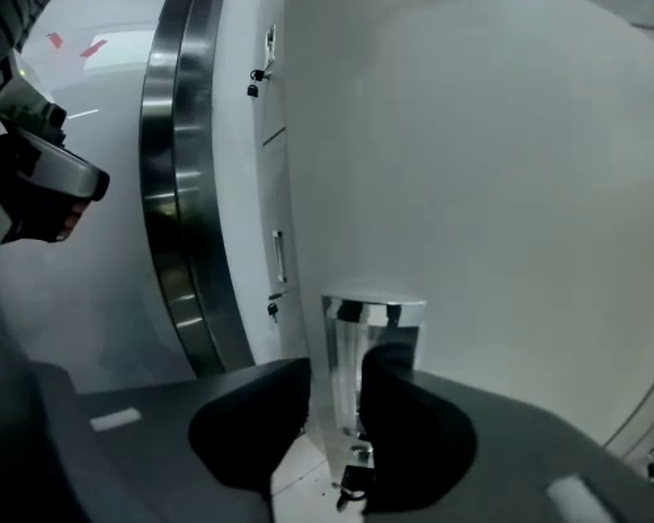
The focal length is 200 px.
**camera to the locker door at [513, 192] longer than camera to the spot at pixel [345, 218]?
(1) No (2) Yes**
(1) No

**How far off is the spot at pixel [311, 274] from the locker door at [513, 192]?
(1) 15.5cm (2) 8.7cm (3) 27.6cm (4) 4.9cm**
(3) 27.6cm

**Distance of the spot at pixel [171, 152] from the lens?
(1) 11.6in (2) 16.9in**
(1) 11.6in

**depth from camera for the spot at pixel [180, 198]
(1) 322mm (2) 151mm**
(1) 322mm

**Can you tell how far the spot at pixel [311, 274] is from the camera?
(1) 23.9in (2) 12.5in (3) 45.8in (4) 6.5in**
(2) 12.5in

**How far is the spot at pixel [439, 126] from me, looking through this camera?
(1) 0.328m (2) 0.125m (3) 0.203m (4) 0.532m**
(2) 0.125m

